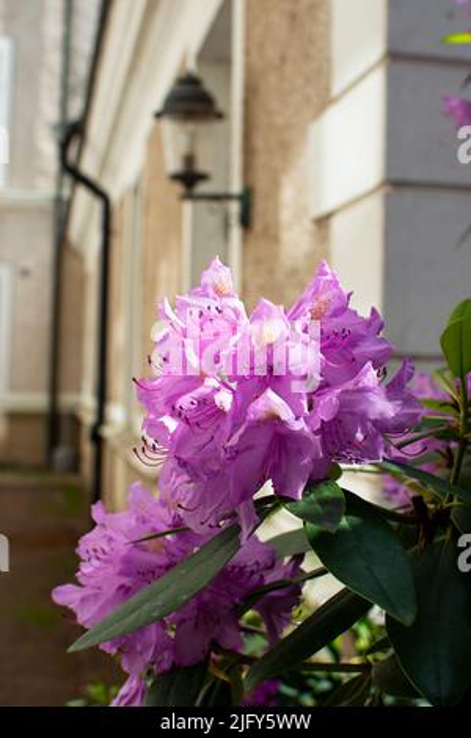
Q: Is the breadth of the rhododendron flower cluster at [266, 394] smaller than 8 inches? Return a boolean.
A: True
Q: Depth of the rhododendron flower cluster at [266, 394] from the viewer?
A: 34.9 inches
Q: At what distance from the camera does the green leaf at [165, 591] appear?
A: 35.5 inches
